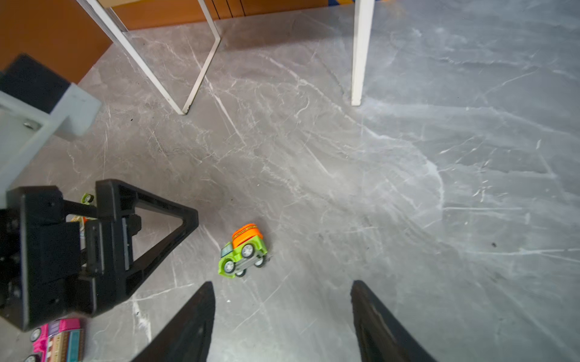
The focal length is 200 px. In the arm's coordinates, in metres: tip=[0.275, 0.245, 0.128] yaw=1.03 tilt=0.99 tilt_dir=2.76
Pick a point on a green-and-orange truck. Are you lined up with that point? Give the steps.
Green-and-orange truck: pixel (243, 250)
Spot straight below the gripper: (309, 292)
Gap right in the image ~ -0.059 m
Gap up in the image ~ 0.034 m
Image right, in the arm's axes = (cos(yaw), sin(yaw)) = (cos(1.03), sin(1.03)) = (0.515, 0.857)
Image up, in the arm's axes = (-sin(yaw), cos(yaw)) = (-0.857, 0.515)
Move = gap right * image right + gap up * image up = -0.059 * (0.515, 0.857) + 0.034 * (-0.857, 0.515) = (-0.060, -0.033) m
Target = tip + move = (0.275, 0.245) + (-0.060, -0.033) = (0.215, 0.212) m
Length of the move = sqrt((-0.060)**2 + (-0.033)**2) = 0.068 m
Lined up (within 0.02 m)? 0.068 >= 0.02, so no
